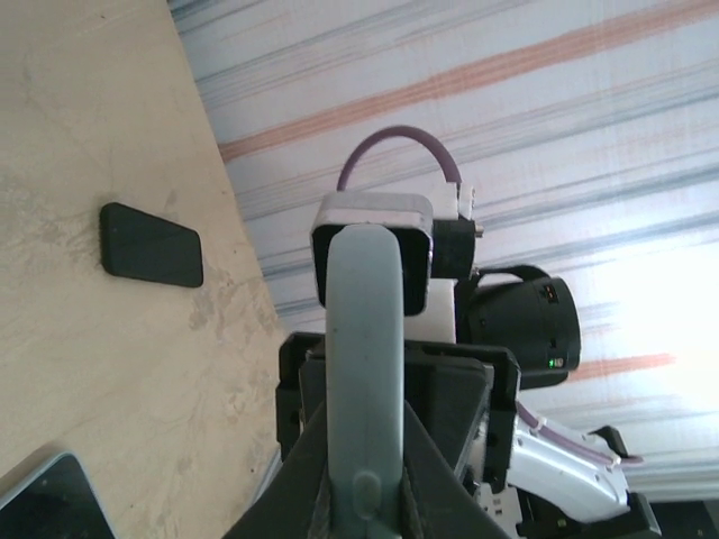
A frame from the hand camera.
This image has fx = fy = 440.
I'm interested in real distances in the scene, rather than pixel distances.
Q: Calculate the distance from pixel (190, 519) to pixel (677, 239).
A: 77.2 centimeters
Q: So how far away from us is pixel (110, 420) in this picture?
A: 38.5 centimeters
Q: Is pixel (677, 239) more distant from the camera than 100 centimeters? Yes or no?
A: no
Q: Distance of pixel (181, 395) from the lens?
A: 48.0 centimeters
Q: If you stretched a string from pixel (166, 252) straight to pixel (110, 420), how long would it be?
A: 18.7 centimeters
